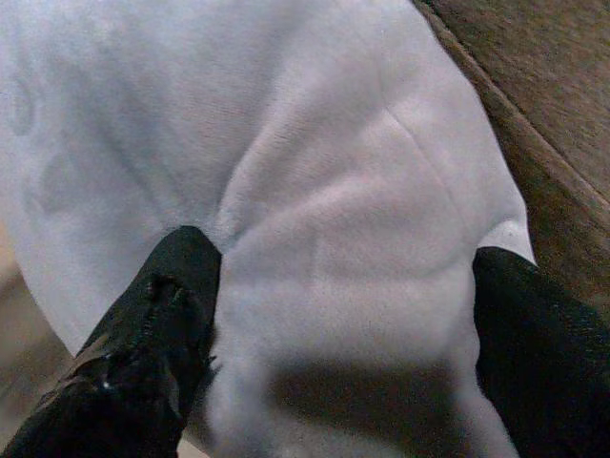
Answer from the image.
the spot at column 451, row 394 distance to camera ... 77 mm
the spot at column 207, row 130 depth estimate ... 79 mm
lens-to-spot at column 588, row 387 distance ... 62 mm
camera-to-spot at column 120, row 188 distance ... 92 mm
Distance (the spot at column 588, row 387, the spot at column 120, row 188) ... 101 mm
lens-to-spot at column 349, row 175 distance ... 74 mm
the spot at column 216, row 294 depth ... 87 mm
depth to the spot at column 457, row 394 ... 77 mm
